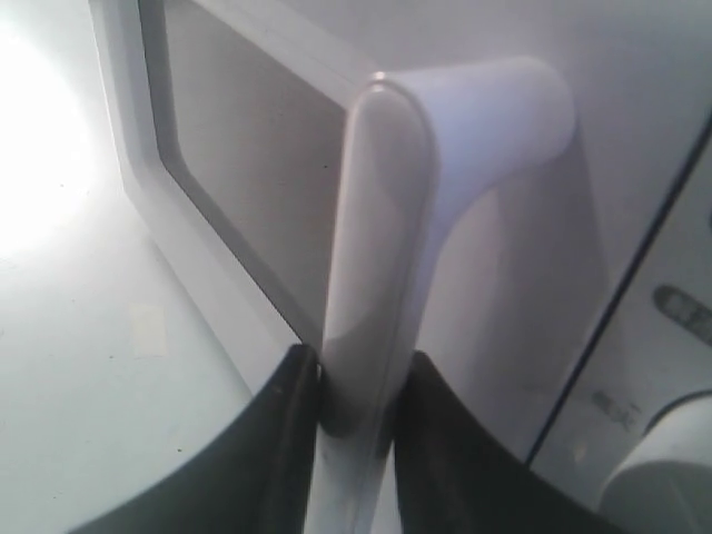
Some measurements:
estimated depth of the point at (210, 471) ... 7.2 cm
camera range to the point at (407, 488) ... 9.4 cm
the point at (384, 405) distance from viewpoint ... 10.3 cm
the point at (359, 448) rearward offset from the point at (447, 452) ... 3.0 cm
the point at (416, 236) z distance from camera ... 8.5 cm
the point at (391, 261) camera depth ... 8.8 cm
